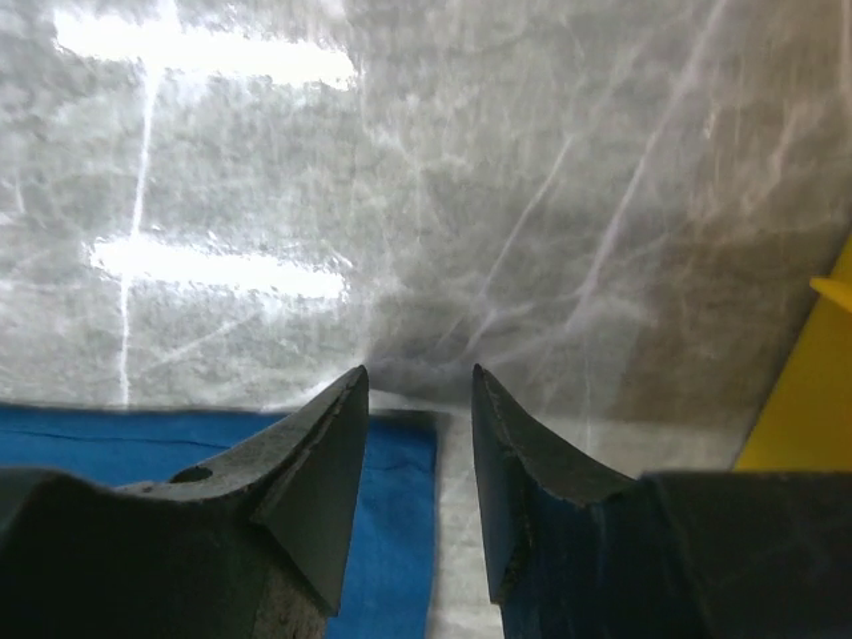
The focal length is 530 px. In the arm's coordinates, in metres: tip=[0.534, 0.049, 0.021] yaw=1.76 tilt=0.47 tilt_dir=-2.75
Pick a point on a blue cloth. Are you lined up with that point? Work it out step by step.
Blue cloth: at (116, 449)
Going straight down, the gripper lands at: (419, 377)
Error right in the image ≈ -0.102 m
Error up in the image ≈ -0.033 m
Image right, in the arm's axes = (cos(yaw), sin(yaw)) = (cos(1.76), sin(1.76)) = (-0.188, 0.982)
Image up, in the arm's axes = (-sin(yaw), cos(yaw)) = (-0.982, -0.188)
Move = error right × image right + error up × image up = -0.102 × (-0.188, 0.982) + (-0.033) × (-0.982, -0.188) = (0.052, -0.094) m
New position = tip + move = (0.534, 0.049) + (0.052, -0.094) = (0.586, -0.045) m
Length of the move = √(0.052² + (-0.094)²) = 0.107 m
Lined up (within 0.02 m)? 0.107 ≥ 0.02, so no
